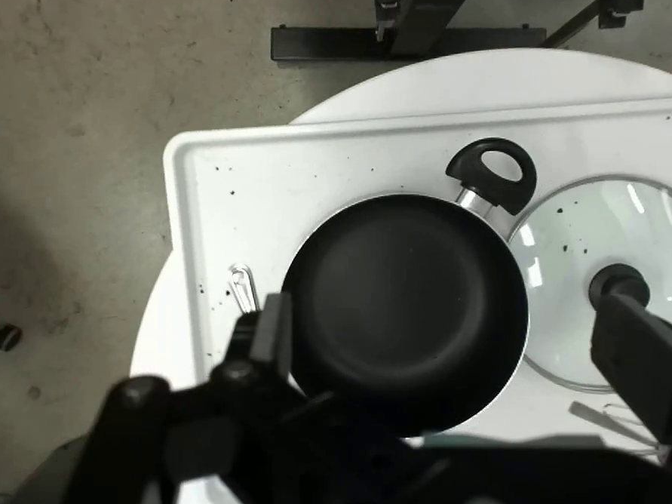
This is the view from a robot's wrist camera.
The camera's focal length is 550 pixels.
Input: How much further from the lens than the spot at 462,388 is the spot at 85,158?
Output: 0.82 m
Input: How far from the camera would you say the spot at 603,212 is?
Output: 0.62 m
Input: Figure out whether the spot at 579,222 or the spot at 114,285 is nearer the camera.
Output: The spot at 579,222
